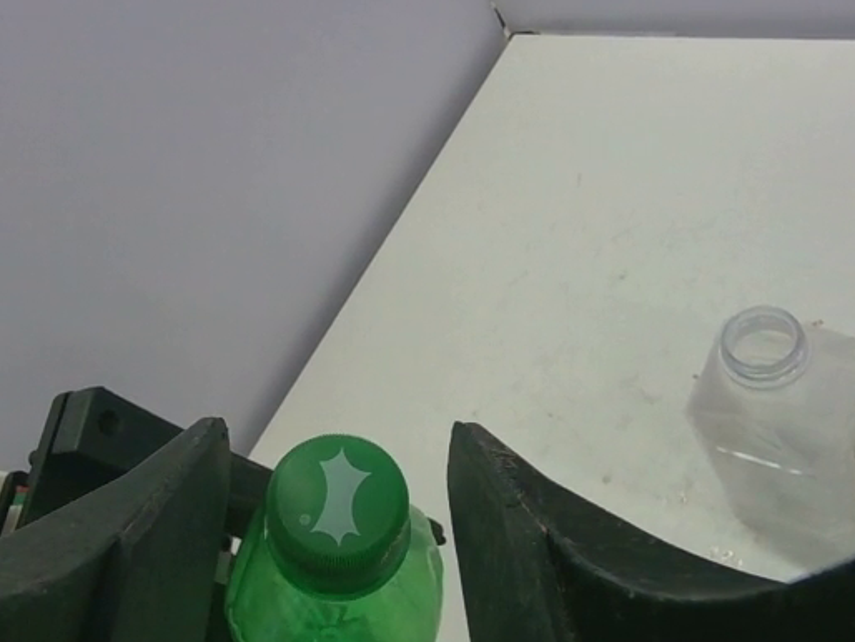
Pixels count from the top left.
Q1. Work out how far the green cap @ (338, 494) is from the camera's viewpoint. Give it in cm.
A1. approximately 14.5 centimeters

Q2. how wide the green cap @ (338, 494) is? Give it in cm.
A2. approximately 2.9 centimeters

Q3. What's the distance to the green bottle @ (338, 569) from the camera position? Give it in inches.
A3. approximately 5.6 inches

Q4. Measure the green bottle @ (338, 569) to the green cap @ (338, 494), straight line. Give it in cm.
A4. approximately 1.4 centimeters

